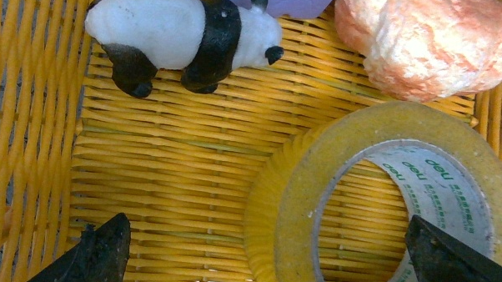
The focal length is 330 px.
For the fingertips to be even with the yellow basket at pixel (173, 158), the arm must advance 6.2cm.
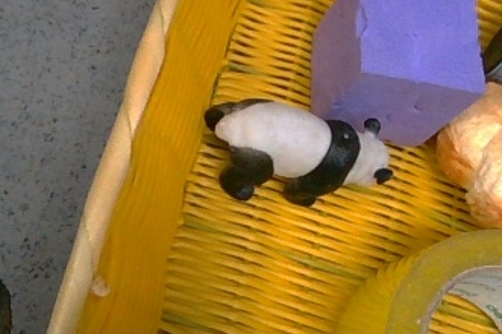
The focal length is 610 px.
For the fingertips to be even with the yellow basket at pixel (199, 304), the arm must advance 12.5cm.
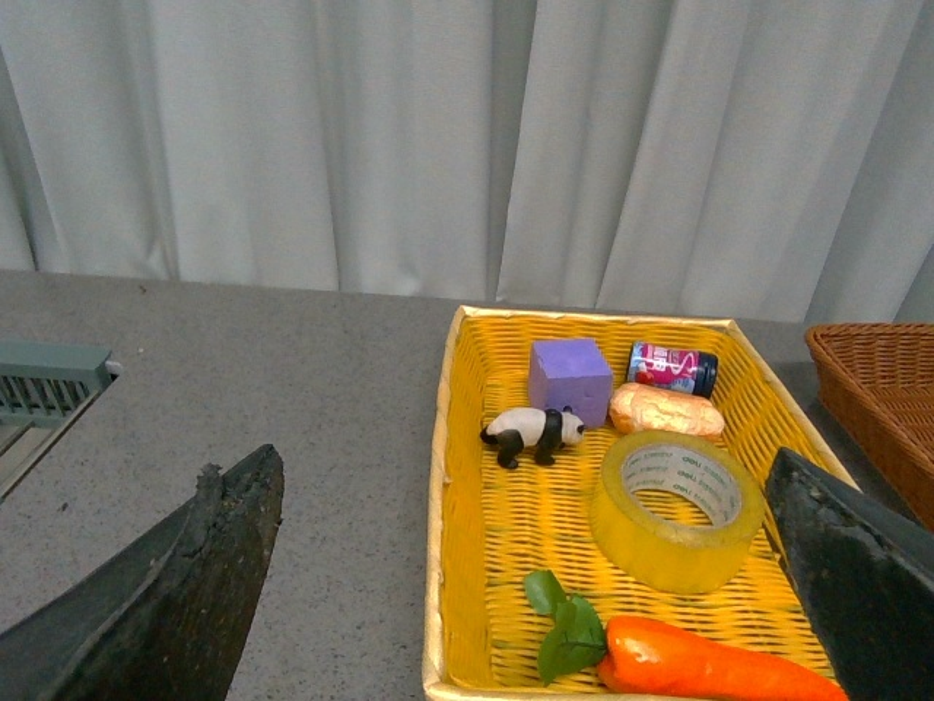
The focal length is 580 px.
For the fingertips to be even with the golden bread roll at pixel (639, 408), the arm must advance 32.3cm.
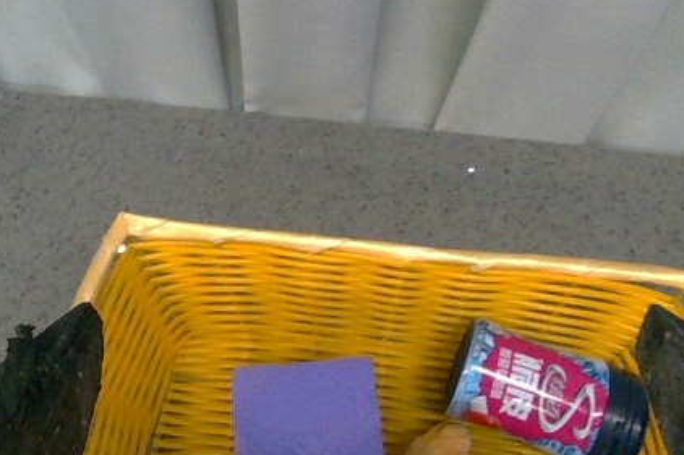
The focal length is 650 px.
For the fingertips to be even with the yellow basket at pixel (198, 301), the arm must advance 18.2cm.
